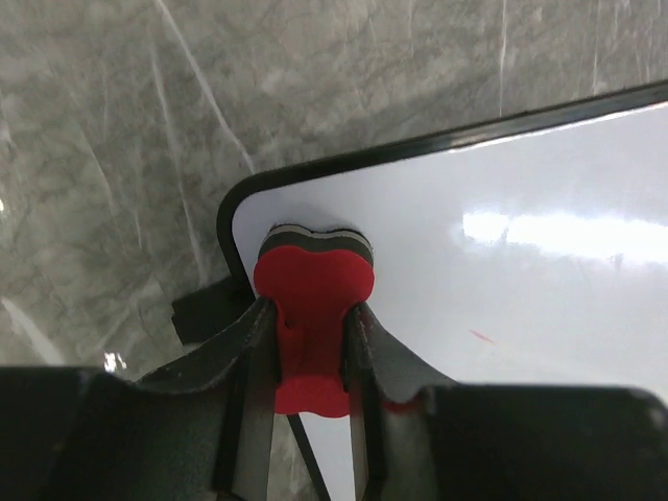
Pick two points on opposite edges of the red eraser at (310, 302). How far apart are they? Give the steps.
Real size ≈ 6.1 cm
Opposite edges: (299, 411), (318, 231)
Size in the image = √((318 − 299)² + (411 − 231)²) = 181 px
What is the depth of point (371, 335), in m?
0.10
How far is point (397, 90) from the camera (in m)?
0.20
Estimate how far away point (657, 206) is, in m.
0.12
